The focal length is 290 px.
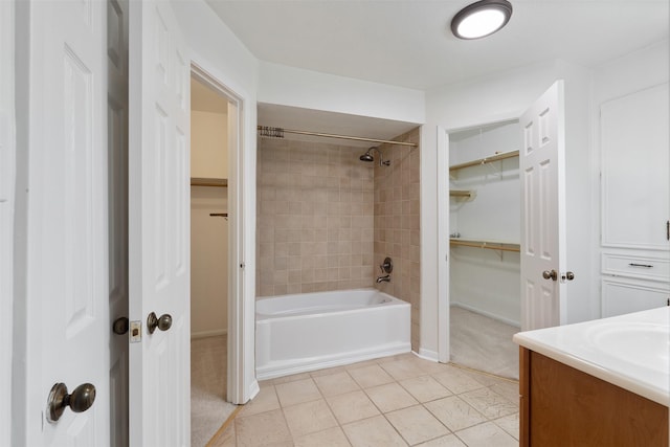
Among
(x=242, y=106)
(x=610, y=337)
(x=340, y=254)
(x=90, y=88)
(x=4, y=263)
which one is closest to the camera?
(x=4, y=263)

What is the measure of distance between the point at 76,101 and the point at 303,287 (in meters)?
2.86

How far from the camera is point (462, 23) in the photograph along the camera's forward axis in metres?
1.67

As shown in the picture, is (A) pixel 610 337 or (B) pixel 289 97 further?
(B) pixel 289 97

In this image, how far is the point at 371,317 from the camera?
8.80ft

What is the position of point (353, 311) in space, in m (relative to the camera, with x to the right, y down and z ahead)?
(0.17, 0.81, 2.64)

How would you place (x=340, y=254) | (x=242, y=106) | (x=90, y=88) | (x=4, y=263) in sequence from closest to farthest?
1. (x=4, y=263)
2. (x=90, y=88)
3. (x=242, y=106)
4. (x=340, y=254)

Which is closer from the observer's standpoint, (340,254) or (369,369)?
(369,369)

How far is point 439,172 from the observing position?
2.54 m

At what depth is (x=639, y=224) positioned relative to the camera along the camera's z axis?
2.03 meters

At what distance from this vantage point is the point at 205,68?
1.54 m

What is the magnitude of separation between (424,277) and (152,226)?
7.54ft

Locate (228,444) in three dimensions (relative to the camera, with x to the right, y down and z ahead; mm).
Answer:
(-593, 1233, 1599)

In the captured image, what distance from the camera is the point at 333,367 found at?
2490 mm

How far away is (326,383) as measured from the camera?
88.0 inches

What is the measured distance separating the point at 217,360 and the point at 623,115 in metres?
3.79

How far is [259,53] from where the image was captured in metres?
2.08

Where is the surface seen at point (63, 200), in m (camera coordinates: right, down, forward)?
(-0.55, -0.05, 0.58)

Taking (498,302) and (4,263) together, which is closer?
(4,263)

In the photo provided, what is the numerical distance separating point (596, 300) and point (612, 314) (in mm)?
126

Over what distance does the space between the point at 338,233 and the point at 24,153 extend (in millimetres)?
3065

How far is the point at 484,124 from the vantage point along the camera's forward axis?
2.37 metres

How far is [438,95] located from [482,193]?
1.84 m
